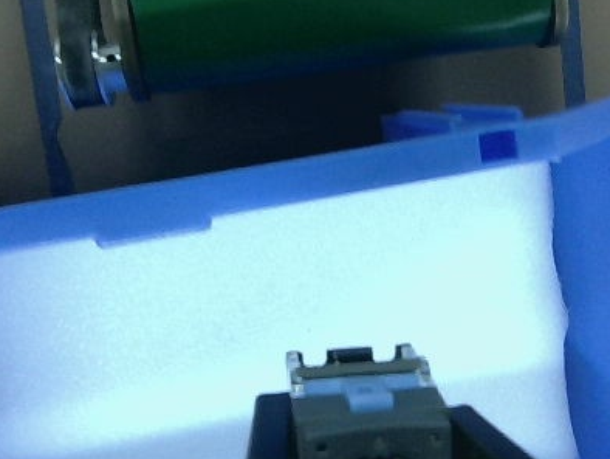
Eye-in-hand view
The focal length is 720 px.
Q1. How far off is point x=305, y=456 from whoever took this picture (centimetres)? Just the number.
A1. 13.7

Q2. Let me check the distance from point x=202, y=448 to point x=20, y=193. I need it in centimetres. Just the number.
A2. 13.6

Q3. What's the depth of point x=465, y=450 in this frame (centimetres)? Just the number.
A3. 14.1

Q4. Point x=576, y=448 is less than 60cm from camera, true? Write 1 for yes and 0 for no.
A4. 1

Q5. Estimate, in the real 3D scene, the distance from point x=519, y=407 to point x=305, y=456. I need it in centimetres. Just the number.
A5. 21.1

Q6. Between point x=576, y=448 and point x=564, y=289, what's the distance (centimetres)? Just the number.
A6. 7.4

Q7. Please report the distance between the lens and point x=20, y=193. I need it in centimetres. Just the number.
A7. 31.9

